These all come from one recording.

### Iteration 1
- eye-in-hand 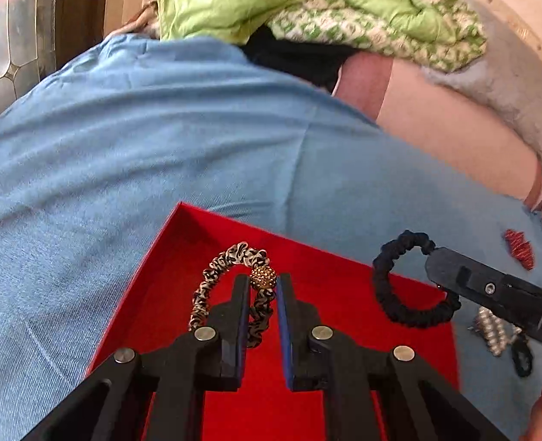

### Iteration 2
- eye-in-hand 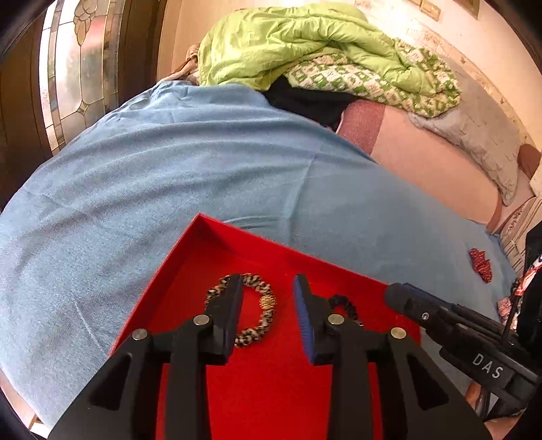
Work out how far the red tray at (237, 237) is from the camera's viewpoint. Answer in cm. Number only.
17.4
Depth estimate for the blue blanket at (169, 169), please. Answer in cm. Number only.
24.2
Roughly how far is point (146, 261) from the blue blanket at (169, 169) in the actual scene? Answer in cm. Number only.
13.4
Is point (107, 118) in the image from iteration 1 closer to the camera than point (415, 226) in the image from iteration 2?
Yes.
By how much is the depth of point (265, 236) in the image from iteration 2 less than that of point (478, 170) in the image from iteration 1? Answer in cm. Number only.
33.1
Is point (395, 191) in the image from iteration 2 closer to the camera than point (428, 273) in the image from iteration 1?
No.
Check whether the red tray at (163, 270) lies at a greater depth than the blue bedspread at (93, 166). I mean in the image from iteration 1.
No.
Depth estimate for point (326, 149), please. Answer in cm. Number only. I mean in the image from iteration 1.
36.4
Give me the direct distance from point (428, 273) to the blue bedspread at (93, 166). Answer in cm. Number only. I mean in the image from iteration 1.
27.5
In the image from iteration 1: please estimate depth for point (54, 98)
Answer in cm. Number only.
25.3
